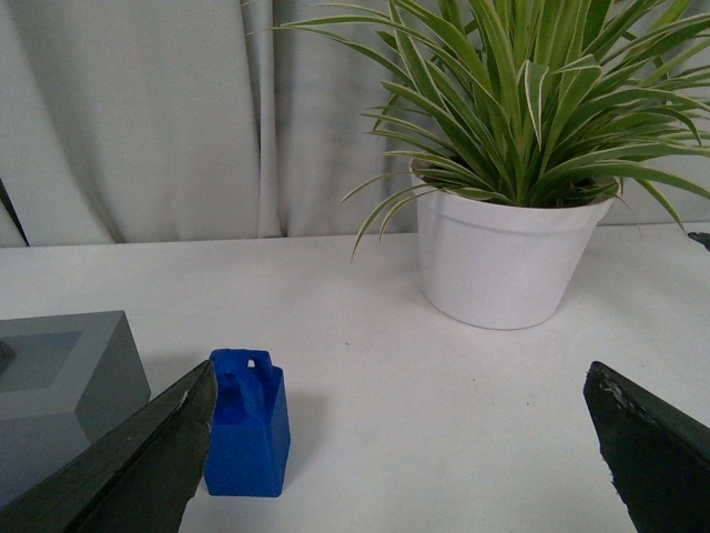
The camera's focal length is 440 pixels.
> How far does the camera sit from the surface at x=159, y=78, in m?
roughly 0.445 meters
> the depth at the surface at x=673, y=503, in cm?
roughly 7.5 centimeters
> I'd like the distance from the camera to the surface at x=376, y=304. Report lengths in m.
roughly 0.446 meters
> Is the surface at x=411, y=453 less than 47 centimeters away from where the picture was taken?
yep
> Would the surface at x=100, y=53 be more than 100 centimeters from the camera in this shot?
nope
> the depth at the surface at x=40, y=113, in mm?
roughly 447 millimeters
